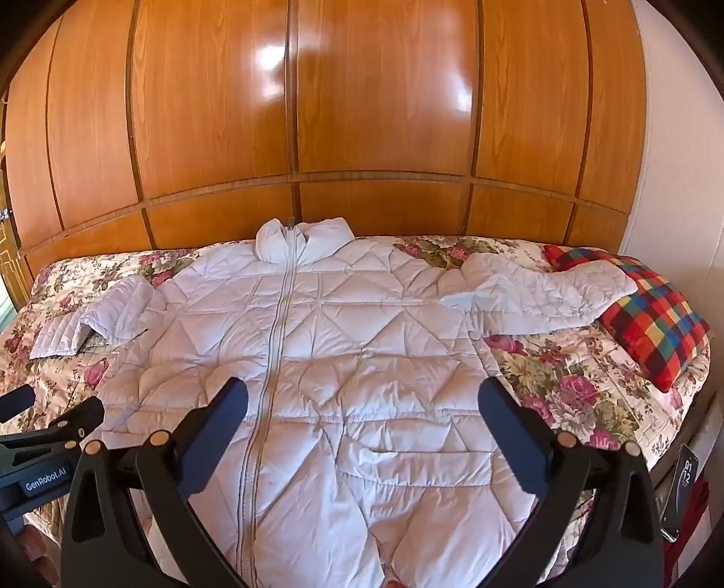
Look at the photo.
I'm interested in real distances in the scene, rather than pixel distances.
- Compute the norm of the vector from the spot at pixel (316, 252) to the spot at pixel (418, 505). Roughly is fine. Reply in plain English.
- Just about 389 millimeters.
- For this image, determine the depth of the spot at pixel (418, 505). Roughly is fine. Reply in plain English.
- That's 161 millimeters.
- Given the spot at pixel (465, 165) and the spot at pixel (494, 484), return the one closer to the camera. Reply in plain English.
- The spot at pixel (494, 484) is closer.
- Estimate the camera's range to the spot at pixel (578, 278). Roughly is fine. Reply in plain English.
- Close to 415 millimeters.
